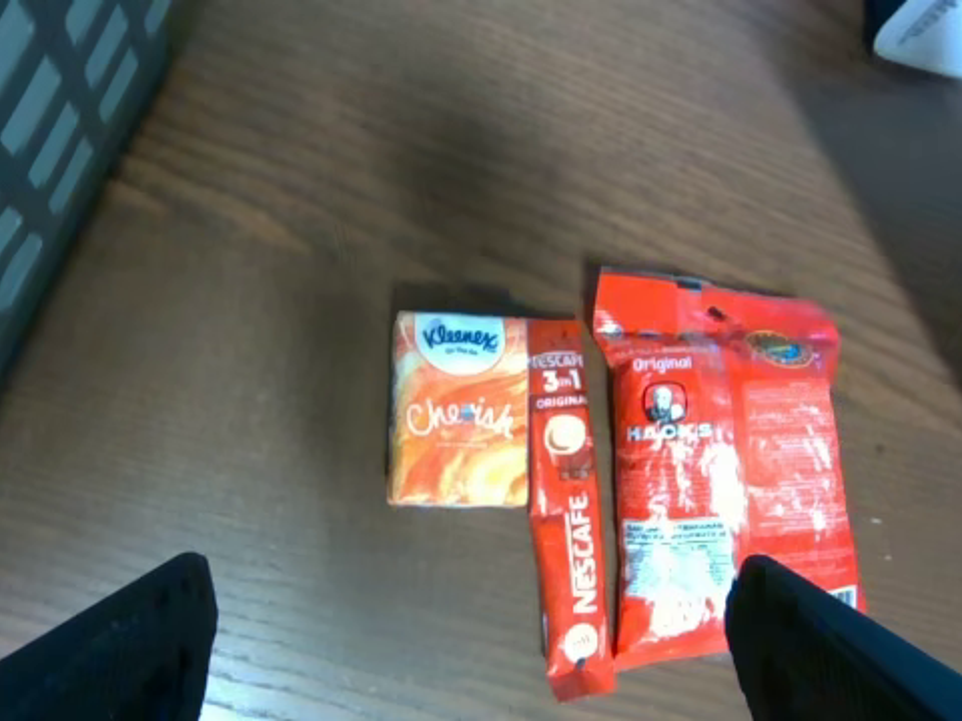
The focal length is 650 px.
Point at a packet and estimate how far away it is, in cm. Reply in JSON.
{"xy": [722, 353], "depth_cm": 27.1}
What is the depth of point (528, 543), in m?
0.274
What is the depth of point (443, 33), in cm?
31.1
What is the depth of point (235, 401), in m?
0.259
